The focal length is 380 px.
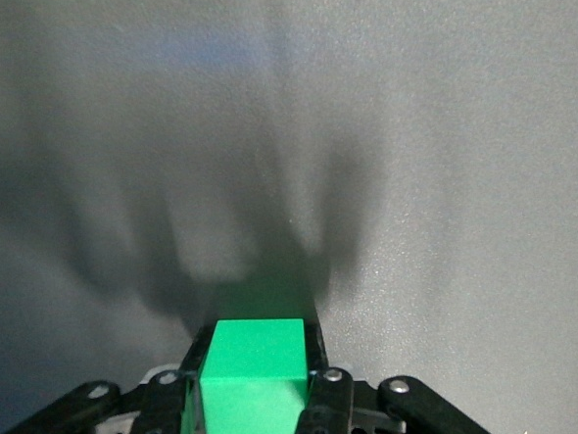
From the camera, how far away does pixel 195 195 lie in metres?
0.13

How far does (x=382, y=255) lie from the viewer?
0.464 ft

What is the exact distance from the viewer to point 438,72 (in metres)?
0.12

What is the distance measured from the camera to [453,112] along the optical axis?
12.4 centimetres

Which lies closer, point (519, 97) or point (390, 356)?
point (519, 97)

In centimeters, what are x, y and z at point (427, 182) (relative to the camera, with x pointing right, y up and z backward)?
(4.8, 1.2, -13.2)

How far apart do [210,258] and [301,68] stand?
74mm

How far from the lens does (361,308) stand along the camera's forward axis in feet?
0.49

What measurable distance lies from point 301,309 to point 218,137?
0.07 m

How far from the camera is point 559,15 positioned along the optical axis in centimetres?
11.5

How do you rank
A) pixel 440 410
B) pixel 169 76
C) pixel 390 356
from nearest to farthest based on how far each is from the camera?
pixel 440 410, pixel 169 76, pixel 390 356

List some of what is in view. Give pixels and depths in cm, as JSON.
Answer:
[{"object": "green cube", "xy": [254, 383], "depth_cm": 11.9}]

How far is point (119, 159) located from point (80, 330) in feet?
0.24

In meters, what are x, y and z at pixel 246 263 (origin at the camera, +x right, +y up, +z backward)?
(-0.016, -0.017, -0.142)

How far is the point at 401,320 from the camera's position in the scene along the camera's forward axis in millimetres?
151

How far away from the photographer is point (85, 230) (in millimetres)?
137

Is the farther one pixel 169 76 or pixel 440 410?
pixel 169 76

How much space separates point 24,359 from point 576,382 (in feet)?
0.76
